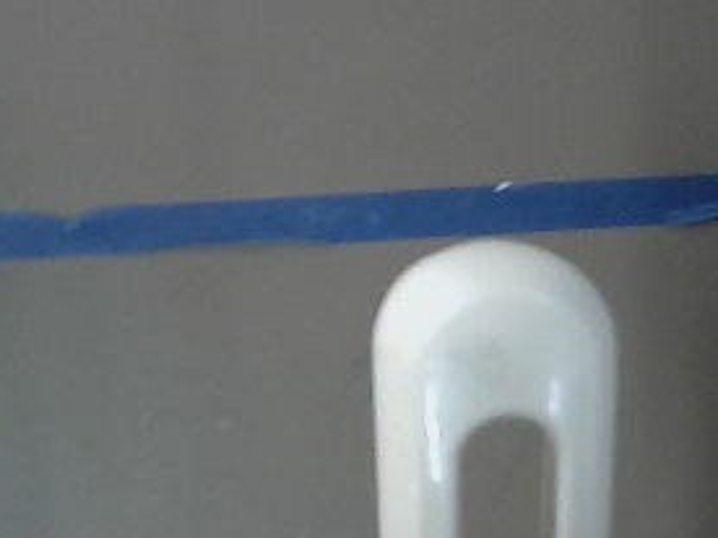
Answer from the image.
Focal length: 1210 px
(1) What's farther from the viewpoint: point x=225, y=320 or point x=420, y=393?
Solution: point x=225, y=320
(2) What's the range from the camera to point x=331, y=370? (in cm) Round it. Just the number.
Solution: 24
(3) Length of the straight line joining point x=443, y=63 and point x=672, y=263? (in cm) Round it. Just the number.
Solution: 6
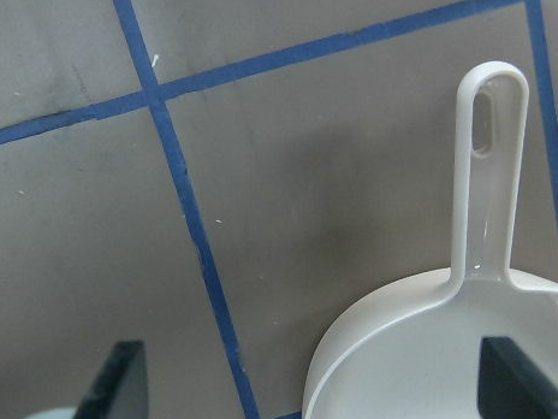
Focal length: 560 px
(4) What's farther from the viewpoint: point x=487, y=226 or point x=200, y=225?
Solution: point x=200, y=225
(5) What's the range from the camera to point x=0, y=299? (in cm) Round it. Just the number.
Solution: 36
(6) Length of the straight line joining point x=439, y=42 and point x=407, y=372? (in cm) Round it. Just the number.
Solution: 22
